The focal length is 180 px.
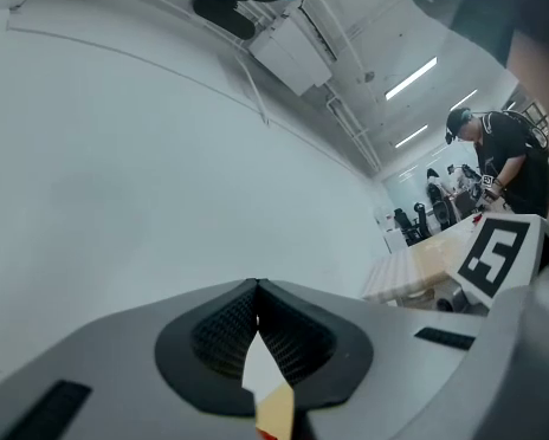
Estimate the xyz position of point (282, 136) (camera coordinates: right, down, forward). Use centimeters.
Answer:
(7.0, -64.9, 130.0)

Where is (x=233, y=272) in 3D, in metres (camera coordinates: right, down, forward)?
(-0.120, 0.161, 0.527)

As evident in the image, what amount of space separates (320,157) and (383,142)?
4.815 m

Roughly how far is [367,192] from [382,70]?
236.0 centimetres

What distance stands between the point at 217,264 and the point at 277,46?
1905 millimetres

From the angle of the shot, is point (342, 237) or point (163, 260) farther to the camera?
point (342, 237)

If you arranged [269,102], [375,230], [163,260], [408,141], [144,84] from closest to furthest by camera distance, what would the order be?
[163,260] → [144,84] → [269,102] → [375,230] → [408,141]

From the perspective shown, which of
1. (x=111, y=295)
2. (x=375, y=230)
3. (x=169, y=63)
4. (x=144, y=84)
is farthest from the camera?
(x=375, y=230)

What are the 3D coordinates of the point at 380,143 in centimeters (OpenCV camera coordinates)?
(347.0, -233.3, 504.8)

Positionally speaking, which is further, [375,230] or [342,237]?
[375,230]

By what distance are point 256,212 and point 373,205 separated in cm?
323.0

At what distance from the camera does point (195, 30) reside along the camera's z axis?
0.931 m

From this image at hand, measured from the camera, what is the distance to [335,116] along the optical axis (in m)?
2.397

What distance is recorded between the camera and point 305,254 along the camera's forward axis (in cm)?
85.9

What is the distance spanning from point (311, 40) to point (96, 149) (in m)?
2.091

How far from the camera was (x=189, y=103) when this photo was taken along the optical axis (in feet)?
2.156

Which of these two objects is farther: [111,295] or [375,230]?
[375,230]

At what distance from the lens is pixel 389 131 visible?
15.180ft

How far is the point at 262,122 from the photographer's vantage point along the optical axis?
1.146 meters

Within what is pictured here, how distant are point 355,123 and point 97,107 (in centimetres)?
335.7

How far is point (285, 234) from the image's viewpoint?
802 millimetres

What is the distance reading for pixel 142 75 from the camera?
492mm

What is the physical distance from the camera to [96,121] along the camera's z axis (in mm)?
323
